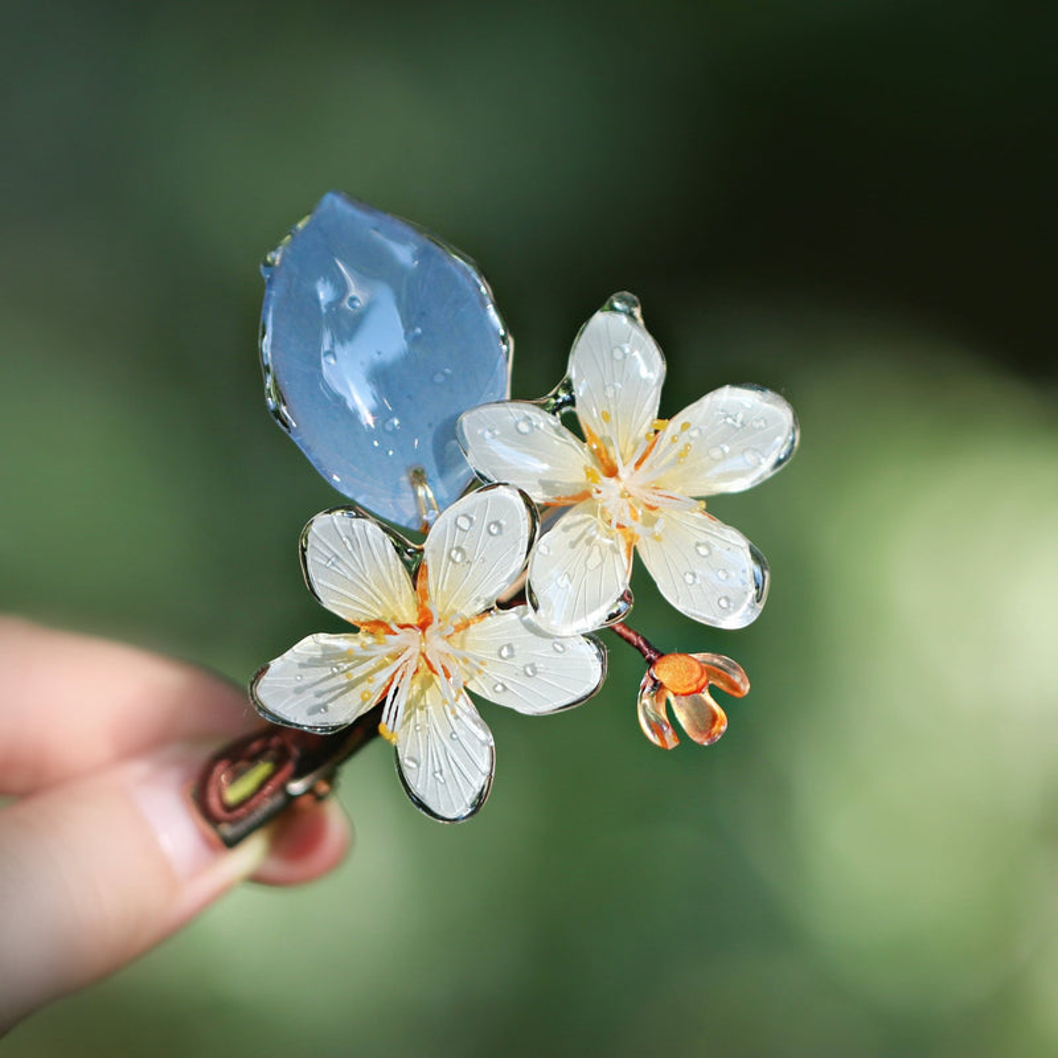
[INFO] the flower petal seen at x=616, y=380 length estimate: 15mm
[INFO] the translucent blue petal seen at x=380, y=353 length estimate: 35mm
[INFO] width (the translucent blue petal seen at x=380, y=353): 25mm
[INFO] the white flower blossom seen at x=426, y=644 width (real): 31mm
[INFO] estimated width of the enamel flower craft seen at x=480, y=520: 54mm
